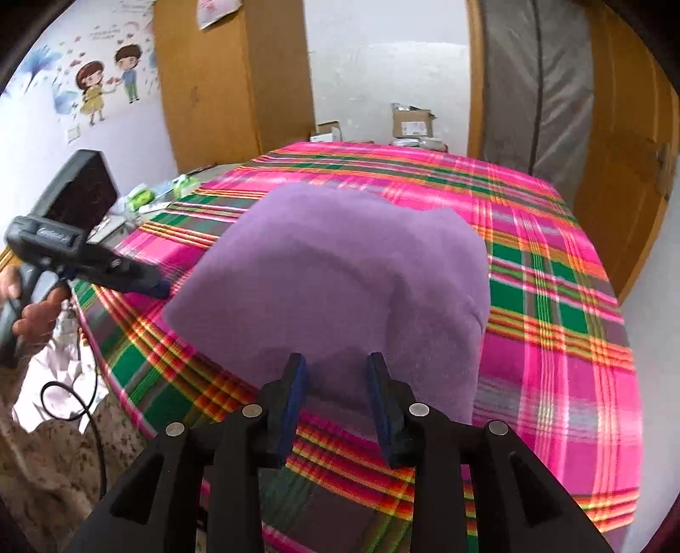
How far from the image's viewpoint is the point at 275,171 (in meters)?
0.499

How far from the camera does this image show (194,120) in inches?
43.09

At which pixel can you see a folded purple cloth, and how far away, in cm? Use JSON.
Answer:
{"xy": [340, 277], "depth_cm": 16.0}

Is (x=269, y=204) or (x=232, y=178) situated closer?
(x=269, y=204)

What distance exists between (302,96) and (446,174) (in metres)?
1.289

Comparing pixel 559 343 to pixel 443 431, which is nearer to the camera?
pixel 443 431

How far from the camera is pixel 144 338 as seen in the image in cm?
18.7

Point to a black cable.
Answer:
[85,409]

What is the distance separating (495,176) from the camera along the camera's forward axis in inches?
16.95

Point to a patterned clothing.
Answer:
[51,468]

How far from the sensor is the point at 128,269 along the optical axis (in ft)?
0.455

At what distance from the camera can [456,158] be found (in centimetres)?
52.1

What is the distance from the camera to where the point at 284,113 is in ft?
3.803

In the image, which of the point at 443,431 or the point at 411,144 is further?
the point at 411,144

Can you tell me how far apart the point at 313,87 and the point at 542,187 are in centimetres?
147.5

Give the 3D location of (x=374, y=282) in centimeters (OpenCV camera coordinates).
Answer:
(2.1, -0.5, 15.5)

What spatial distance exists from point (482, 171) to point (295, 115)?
121.7 centimetres

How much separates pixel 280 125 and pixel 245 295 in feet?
4.469

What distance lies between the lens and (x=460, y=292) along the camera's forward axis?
0.142 meters

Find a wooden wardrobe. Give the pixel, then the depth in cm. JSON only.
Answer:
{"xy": [221, 85], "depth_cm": 89.5}

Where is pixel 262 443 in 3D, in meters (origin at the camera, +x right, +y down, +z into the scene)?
(-0.023, 0.046, 0.067)
